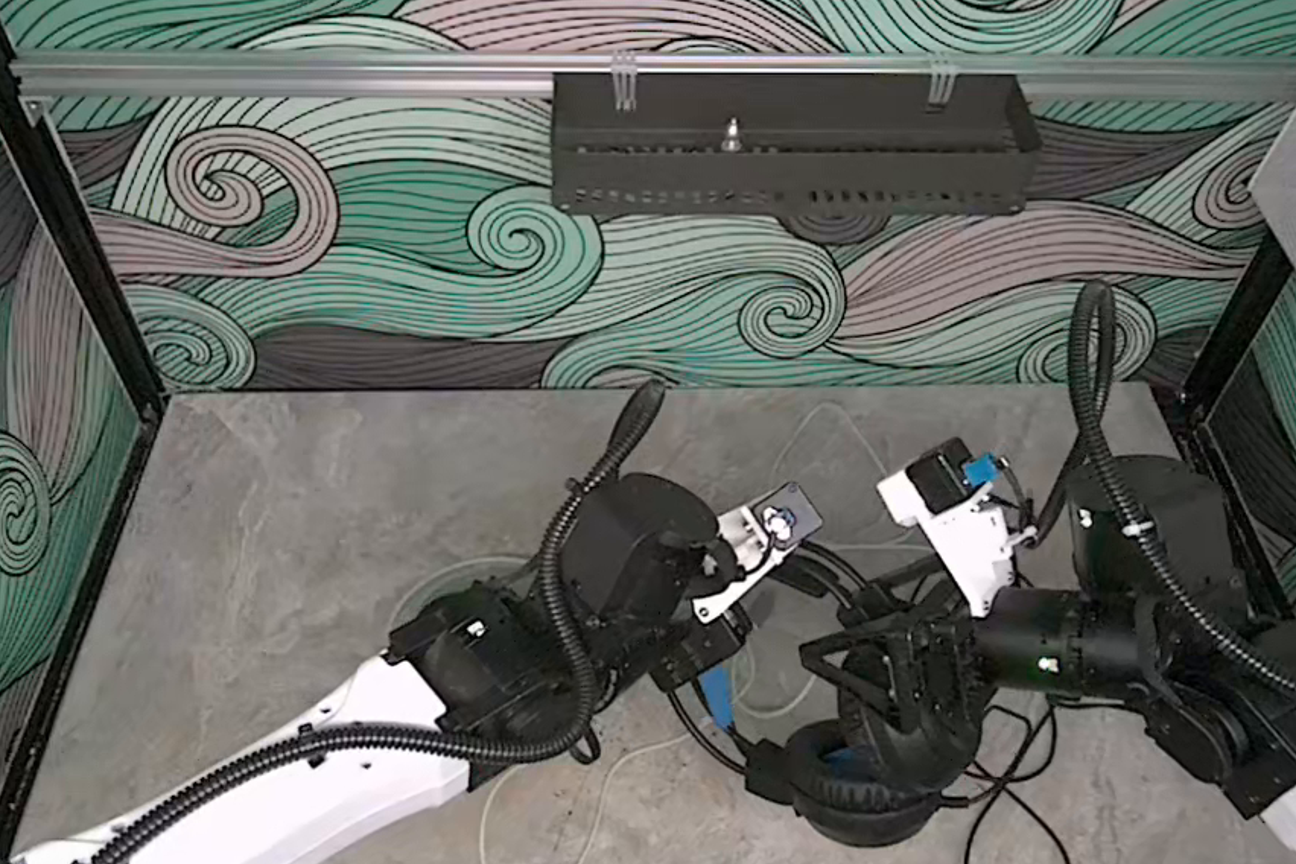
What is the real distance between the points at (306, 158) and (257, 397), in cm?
30.3
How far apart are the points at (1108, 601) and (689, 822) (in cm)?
47.0
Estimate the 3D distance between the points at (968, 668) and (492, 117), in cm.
69.6
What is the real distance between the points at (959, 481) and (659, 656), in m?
0.19
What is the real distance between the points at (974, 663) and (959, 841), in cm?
36.5
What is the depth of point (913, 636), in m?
0.59
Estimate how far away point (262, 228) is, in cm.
113.0
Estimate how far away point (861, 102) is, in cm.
98.5
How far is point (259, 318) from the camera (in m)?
1.21
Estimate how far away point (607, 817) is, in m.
0.92
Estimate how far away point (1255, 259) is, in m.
1.15
